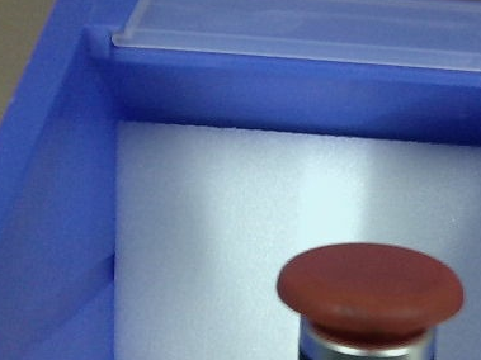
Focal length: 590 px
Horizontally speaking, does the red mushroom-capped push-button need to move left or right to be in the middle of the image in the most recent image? left
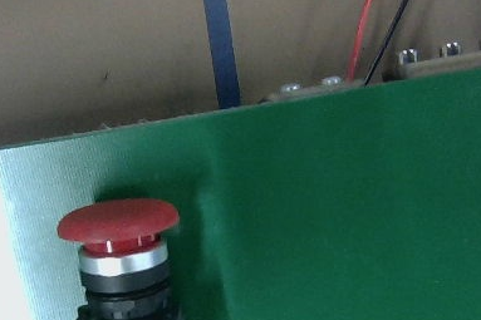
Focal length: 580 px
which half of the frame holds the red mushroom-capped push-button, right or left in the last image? left
